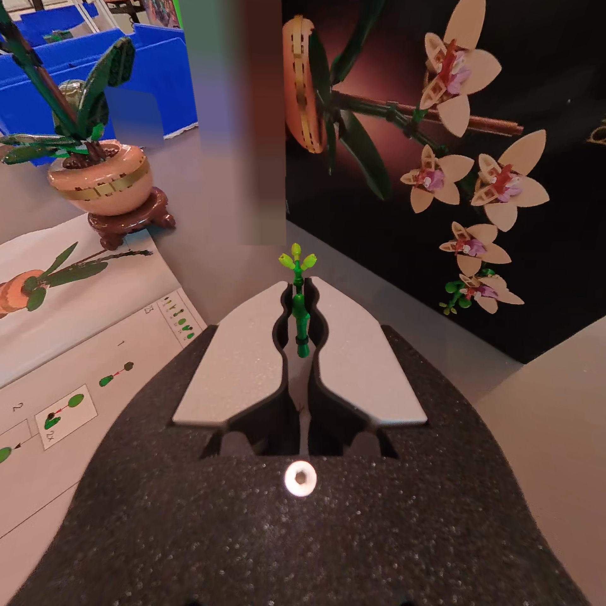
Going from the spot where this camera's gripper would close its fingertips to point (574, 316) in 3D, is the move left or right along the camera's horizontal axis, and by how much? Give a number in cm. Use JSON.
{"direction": "right", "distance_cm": 12.6}

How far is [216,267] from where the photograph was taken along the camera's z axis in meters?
0.23

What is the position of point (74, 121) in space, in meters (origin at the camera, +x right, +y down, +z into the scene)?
(-0.186, -0.147, 0.207)

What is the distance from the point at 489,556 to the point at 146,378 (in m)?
0.19

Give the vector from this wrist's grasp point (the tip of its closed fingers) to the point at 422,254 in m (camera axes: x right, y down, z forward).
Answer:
(0.076, -0.020, 0.016)

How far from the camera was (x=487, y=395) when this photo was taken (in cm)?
14.8

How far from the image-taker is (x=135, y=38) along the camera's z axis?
1.545ft

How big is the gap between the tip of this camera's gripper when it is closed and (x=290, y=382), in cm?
6.6

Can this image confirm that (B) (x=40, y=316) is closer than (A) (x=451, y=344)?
No

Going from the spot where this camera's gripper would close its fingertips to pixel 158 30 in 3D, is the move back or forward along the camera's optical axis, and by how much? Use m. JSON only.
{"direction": "forward", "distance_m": 0.286}

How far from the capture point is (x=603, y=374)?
0.15 metres

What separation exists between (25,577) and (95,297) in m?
0.18

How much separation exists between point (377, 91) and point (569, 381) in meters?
0.19

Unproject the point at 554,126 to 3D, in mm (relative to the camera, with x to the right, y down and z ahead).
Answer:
(83, -58, 84)

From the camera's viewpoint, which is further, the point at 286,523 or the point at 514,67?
the point at 514,67

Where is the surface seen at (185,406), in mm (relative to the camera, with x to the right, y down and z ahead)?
(-31, 27, 66)

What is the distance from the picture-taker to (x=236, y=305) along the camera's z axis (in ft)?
0.68

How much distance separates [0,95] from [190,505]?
47.0cm

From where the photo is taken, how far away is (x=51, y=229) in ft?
0.96

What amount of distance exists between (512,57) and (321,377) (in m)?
0.12

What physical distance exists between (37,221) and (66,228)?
5.6 cm

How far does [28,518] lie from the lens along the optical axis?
135 mm

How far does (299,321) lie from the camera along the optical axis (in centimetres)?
14.3

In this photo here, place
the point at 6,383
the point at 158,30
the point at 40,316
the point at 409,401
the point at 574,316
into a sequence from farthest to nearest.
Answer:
the point at 158,30 > the point at 40,316 > the point at 6,383 > the point at 574,316 > the point at 409,401

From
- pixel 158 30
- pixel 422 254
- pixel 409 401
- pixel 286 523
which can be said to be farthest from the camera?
pixel 158 30

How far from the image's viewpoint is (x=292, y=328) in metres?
0.19
